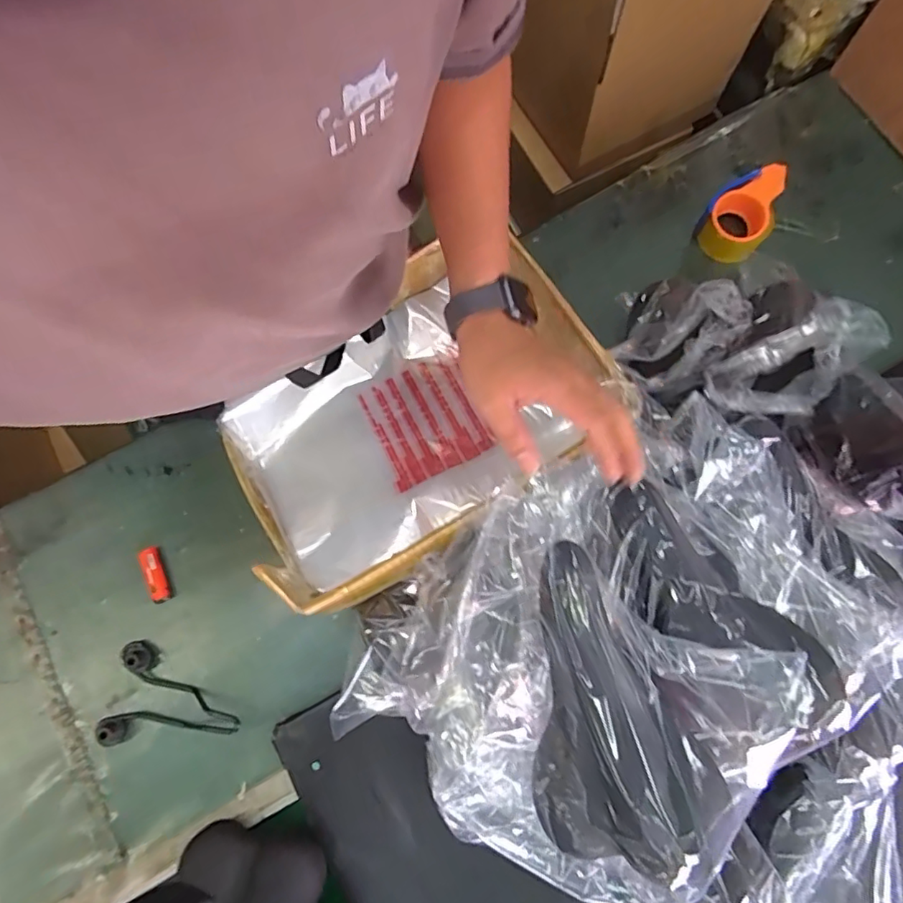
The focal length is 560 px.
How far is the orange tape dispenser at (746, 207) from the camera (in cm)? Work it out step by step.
Opposite edges: (786, 166), (706, 256)
Physical span ≈ 17.4 cm
Span in pixels = sqrt((786 - 706)^2 + (256 - 166)^2) = 120 px
Distance from the camera = focal length * physical span / span in pixels = 560 * 17.4 / 120 = 81.2 cm
